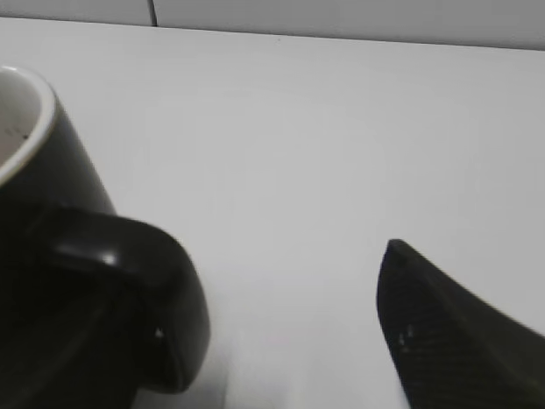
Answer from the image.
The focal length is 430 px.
the spot at (440, 248) camera depth (cm) = 17.6
the handle at (174, 279) distance from viewpoint (cm) = 8.9
measured depth of the spot at (538, 309) (cm) = 15.5
